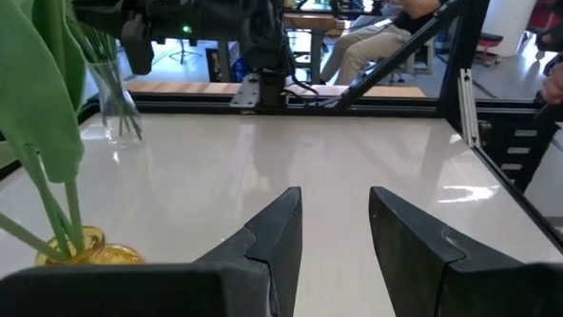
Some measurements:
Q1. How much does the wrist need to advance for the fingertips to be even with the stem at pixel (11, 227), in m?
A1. 0.033 m

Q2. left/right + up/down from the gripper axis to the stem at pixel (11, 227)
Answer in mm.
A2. left: 158 mm / down: 33 mm

